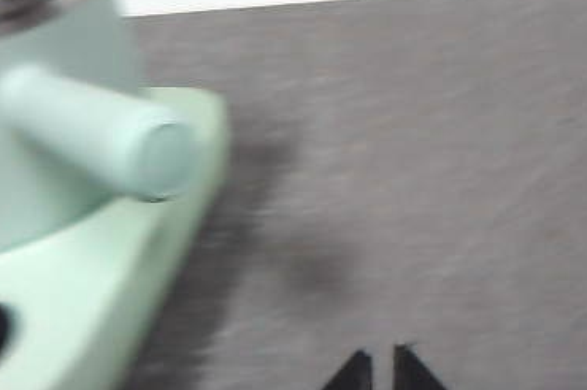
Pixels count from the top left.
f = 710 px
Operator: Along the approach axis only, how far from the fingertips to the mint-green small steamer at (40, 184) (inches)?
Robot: 6.4 in ahead.
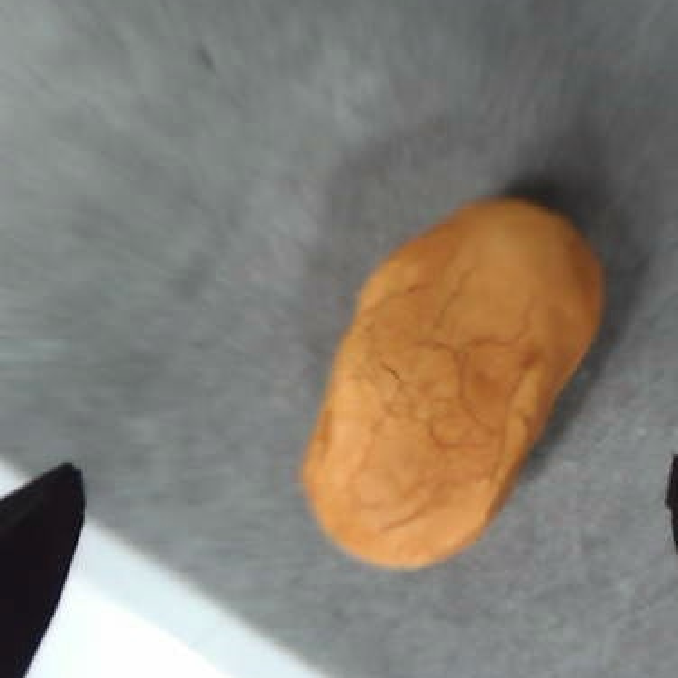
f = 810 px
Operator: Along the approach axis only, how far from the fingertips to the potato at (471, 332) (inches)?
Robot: 2.1 in ahead.
